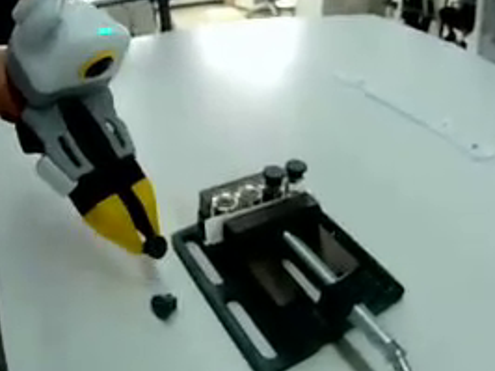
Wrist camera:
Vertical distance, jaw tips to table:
115mm.
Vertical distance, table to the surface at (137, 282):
0mm.
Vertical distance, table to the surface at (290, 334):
19mm.
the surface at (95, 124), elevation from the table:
108mm.
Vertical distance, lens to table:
241mm.
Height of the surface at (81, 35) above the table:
184mm.
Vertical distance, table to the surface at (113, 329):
0mm.
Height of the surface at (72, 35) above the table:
185mm.
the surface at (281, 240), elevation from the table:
33mm.
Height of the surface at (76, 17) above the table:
194mm.
